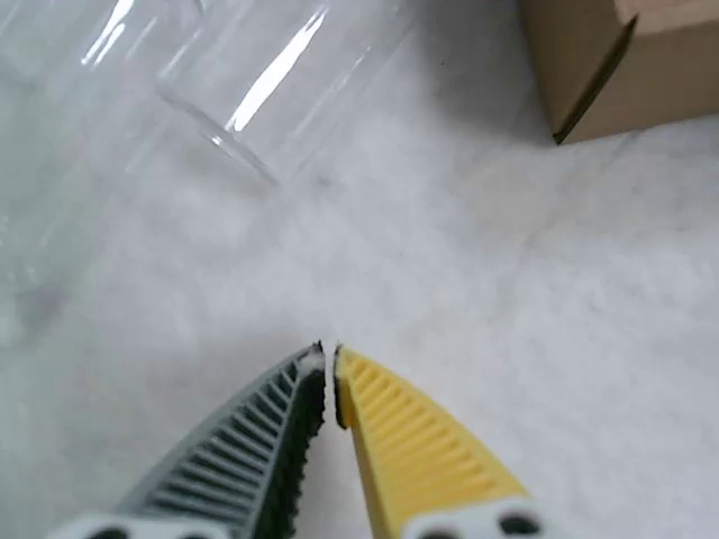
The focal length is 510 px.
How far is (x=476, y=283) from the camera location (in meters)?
0.19

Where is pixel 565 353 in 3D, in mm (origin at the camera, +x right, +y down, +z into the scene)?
(78, 32, 185)

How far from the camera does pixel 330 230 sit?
0.20m

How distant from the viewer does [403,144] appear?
19.9cm

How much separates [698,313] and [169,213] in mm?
203

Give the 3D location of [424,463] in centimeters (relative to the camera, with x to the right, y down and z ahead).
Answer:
(1.3, 3.5, 9.2)

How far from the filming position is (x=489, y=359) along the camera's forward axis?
18.8 cm

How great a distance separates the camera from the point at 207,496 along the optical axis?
84mm

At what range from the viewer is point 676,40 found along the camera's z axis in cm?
12.5

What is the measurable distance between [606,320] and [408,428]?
116 millimetres

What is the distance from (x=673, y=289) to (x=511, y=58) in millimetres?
104

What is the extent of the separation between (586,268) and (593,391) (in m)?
0.04

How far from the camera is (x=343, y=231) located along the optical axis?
7.80 inches

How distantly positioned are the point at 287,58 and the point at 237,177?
53 mm

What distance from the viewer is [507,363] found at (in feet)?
0.61

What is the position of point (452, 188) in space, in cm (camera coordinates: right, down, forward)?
(3.9, -3.0, 19.5)

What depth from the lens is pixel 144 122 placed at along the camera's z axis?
215 mm

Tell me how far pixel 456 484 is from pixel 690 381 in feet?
0.45
